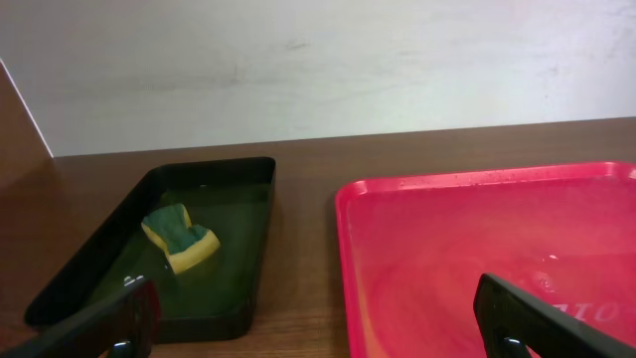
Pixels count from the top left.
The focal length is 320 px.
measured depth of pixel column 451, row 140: 572 mm
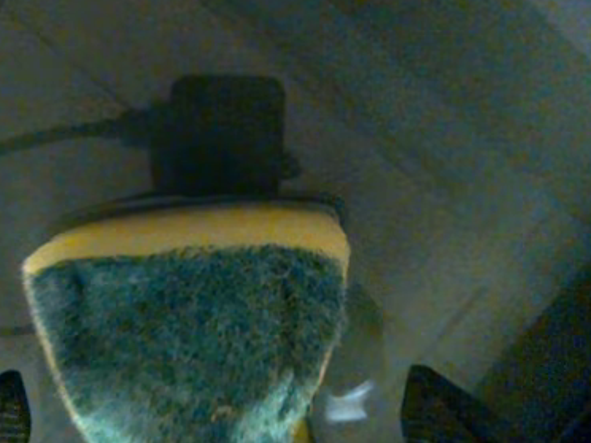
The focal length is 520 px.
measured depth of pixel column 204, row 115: 97 mm
